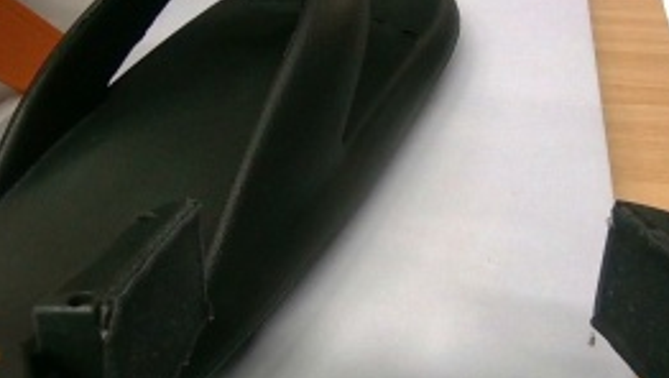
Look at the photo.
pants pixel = not in this picture
pixel [575, 192] camera depth = 182 millimeters
depth at the sandal located at [190, 144] = 183 millimeters
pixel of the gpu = not in the image
measured depth of pixel [547, 172] = 190 millimeters
